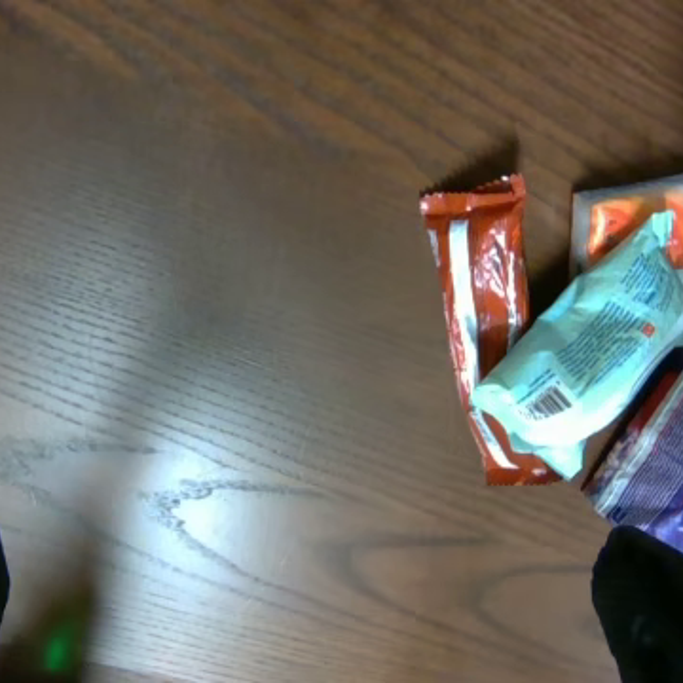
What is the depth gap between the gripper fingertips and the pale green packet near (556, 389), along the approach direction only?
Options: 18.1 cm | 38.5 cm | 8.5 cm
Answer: 18.1 cm
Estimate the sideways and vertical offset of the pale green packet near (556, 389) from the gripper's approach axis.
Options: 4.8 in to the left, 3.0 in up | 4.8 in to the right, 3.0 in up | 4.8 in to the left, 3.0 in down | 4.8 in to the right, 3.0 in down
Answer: 4.8 in to the right, 3.0 in down
